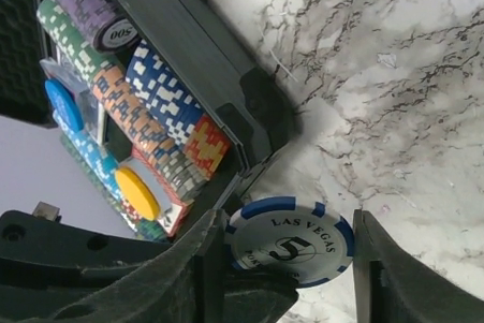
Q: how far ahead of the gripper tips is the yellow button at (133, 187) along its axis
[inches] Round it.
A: Still 5 in.
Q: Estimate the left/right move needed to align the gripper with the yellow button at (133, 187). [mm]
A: It comes to 135 mm to the left.
